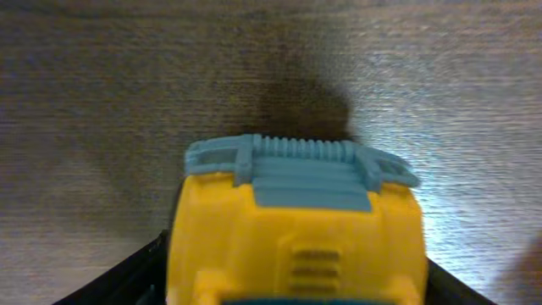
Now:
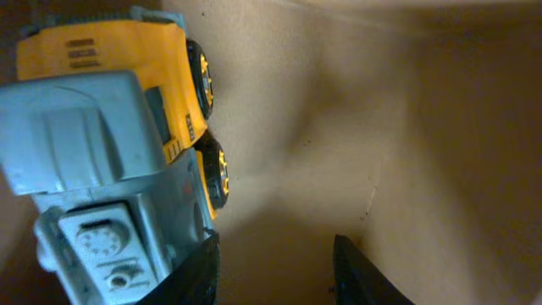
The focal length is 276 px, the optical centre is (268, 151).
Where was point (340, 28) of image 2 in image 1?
out of view
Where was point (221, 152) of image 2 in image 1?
out of view
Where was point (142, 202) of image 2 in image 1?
out of view
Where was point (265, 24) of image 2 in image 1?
out of view
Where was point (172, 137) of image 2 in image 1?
out of view
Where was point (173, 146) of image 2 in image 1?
out of view
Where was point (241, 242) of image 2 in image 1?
out of view
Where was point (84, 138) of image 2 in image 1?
out of view
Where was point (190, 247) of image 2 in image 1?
on the gripper
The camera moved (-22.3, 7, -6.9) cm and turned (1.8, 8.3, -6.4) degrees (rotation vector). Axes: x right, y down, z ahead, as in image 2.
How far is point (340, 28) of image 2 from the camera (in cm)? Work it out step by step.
Same point in image 1: out of view, so can't triangulate
Depth by eye ≈ 13.4 cm
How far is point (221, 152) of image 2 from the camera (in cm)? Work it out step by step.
Same point in image 1: out of view, so can't triangulate
Depth by eye ≈ 12.9 cm
